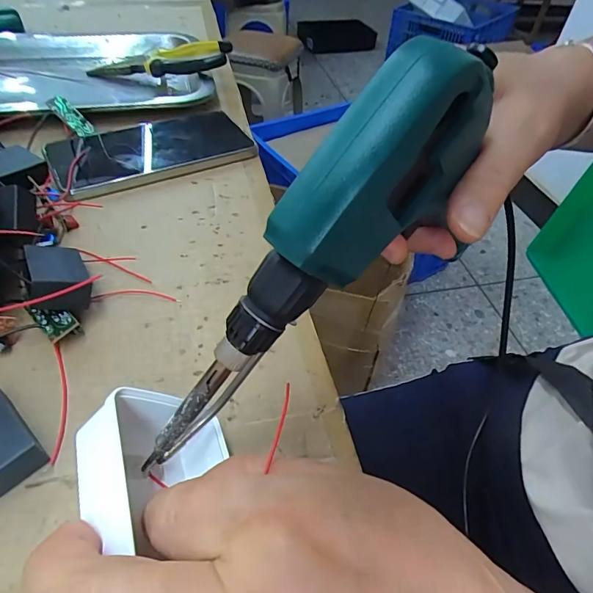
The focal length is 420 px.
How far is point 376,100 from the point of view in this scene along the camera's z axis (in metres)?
0.13

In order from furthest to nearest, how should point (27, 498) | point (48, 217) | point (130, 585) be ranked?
point (48, 217) > point (27, 498) > point (130, 585)

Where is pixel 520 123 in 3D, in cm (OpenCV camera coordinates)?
(8.9, -6.9, 16.8)

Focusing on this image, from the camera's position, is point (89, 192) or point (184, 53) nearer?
point (89, 192)

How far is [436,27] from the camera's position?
2.19m

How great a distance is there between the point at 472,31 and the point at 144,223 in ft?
8.01

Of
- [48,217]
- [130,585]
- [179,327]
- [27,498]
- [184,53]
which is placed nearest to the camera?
[130,585]

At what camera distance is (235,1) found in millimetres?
2134

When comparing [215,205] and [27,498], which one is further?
[215,205]

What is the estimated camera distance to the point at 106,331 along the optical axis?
23.9 centimetres

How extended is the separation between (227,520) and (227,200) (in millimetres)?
261

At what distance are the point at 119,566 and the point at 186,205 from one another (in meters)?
0.27

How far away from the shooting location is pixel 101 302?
25.2 centimetres

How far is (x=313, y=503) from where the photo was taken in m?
0.11

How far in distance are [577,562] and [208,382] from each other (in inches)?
10.08

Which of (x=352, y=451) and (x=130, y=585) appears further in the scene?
(x=352, y=451)

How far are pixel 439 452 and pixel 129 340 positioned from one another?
305mm

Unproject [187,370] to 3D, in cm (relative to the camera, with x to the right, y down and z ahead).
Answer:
(-5.8, 3.9, 22.4)

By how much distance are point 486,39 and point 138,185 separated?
2471mm

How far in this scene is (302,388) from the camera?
0.22 m

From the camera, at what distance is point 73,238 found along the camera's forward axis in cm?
28.8

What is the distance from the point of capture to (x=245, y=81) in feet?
5.00

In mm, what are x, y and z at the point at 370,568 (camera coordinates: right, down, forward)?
(18, 68, 106)
